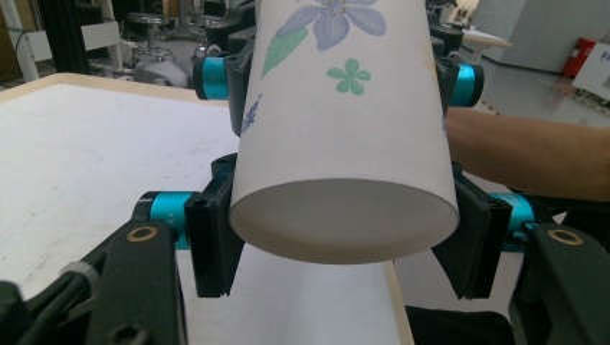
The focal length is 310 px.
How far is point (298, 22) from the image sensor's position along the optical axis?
0.082 m

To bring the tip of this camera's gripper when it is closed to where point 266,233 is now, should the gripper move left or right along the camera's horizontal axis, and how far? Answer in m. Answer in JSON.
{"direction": "left", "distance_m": 0.020}

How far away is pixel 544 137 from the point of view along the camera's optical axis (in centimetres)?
28.9

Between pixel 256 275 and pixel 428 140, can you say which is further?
pixel 256 275

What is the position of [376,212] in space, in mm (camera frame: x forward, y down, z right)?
(76, 10, 17)

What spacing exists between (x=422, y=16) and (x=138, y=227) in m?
0.094

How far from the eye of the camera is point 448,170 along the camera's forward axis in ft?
0.253

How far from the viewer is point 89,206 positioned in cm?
28.3

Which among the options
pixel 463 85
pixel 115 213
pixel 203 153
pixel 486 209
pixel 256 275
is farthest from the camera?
pixel 203 153

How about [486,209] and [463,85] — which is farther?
[463,85]

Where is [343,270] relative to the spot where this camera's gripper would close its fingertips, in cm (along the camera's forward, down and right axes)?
(14.8, 7.5, 2.2)

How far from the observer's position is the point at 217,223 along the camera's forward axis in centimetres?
7.9

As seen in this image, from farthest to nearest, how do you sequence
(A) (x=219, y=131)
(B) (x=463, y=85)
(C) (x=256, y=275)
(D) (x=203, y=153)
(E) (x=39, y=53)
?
(E) (x=39, y=53)
(A) (x=219, y=131)
(D) (x=203, y=153)
(C) (x=256, y=275)
(B) (x=463, y=85)

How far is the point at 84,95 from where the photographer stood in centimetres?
49.5

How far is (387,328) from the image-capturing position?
221 millimetres

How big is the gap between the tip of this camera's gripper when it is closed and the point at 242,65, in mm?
57

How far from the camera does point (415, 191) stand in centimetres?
6.9

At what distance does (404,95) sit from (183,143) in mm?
382

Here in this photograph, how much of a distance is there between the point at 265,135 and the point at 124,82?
64.3cm

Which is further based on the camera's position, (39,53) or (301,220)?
(39,53)

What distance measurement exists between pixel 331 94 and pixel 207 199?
0.134 feet

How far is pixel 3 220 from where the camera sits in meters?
0.254

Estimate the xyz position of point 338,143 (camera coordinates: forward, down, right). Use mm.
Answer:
(67, -6, 7)

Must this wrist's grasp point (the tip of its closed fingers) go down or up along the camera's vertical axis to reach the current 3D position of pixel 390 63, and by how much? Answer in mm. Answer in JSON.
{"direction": "up", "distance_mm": 34}

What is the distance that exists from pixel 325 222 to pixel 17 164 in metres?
0.386

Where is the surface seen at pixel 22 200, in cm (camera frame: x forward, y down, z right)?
(27.7, 2.5, -25.3)

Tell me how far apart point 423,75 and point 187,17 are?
4.420 meters
